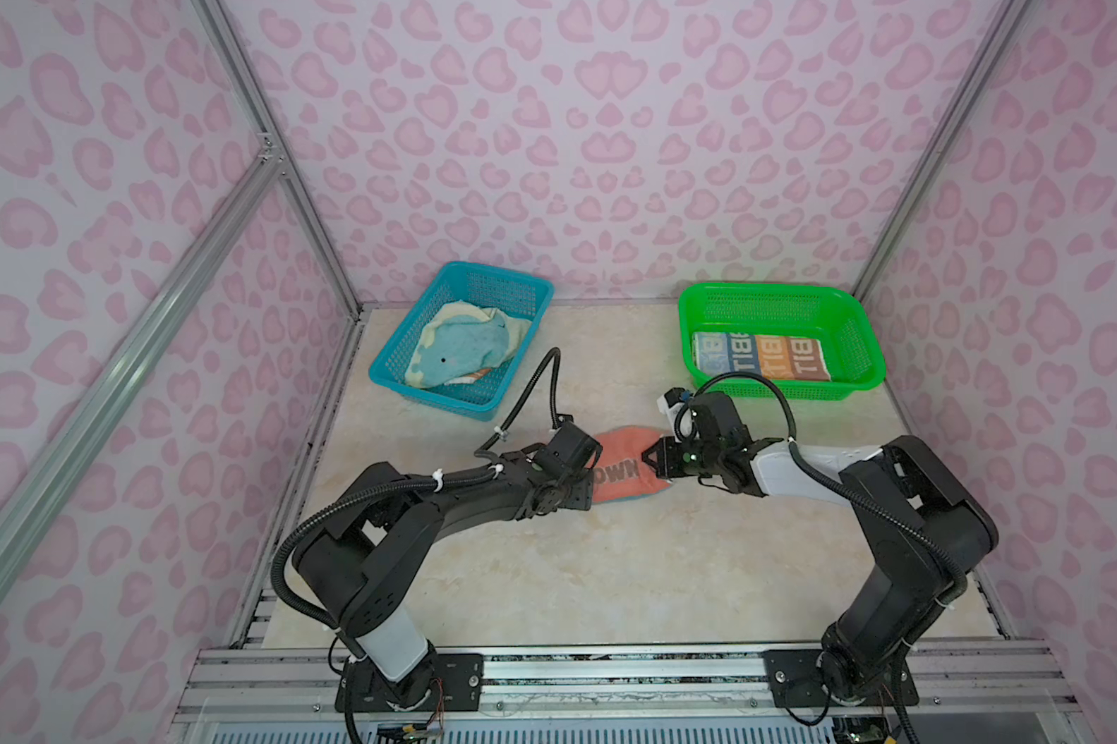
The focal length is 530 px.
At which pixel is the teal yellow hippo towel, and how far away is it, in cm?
(466, 340), 109.4 cm
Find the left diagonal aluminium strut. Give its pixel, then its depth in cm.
(101, 407), 58.3 cm
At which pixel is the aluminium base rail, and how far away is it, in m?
(599, 697), 0.738 m
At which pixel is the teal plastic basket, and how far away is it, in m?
(527, 298), 1.156 m
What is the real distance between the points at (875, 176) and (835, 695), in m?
0.893
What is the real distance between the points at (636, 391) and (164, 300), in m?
0.779
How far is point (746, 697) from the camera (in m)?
0.739
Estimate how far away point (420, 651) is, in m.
0.633
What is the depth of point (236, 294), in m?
0.871
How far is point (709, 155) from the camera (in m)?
0.992
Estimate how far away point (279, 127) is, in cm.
93.4
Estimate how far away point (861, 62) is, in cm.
86.8
